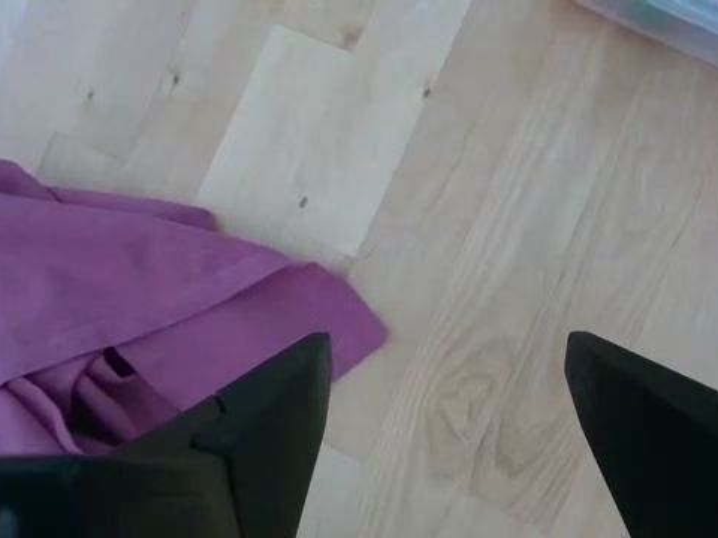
| depth to the point at 681,329 | 21.2 centimetres |
| the point at 473,423 z distance from camera | 22.9 centimetres |
| the point at 196,239–the point at 359,375 distance | 10.2 centimetres |
| the point at 311,444 range from camera | 9.2 centimetres |
| the point at 509,401 z distance from camera | 22.7 centimetres |
| the point at 359,375 distance from viewpoint | 24.3 centimetres |
